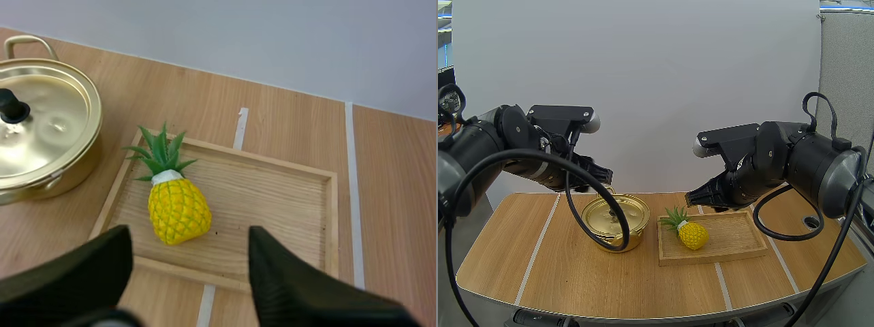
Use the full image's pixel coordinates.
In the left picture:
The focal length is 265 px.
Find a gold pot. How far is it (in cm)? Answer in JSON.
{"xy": [42, 129], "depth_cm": 26.9}
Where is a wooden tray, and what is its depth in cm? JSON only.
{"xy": [287, 204], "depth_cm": 32.6}
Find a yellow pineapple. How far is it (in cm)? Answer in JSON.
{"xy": [174, 201], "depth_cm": 25.4}
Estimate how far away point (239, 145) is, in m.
0.369
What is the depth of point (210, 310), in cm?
27.0
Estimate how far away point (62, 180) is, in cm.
27.4
